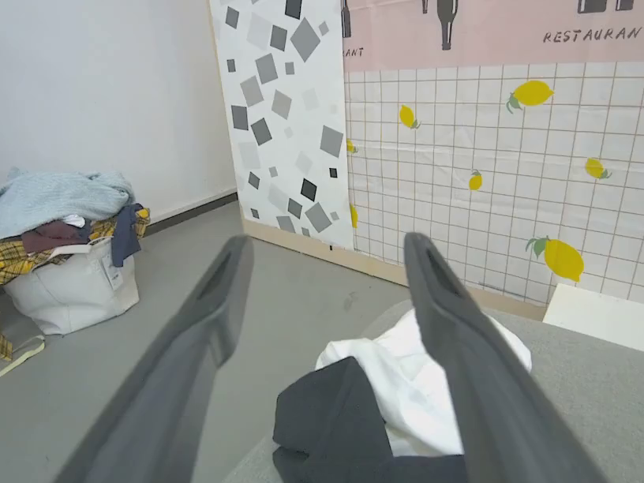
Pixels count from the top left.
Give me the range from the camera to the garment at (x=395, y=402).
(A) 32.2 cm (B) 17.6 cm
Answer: (A)
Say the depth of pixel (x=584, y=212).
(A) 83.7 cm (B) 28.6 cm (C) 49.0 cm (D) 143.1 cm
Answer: (A)
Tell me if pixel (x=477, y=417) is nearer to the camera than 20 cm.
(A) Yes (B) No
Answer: (A)
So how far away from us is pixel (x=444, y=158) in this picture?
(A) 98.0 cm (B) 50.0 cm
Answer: (A)
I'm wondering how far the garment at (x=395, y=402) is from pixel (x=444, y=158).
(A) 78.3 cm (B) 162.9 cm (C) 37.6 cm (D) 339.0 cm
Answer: (A)
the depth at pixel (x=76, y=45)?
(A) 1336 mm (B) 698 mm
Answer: (A)
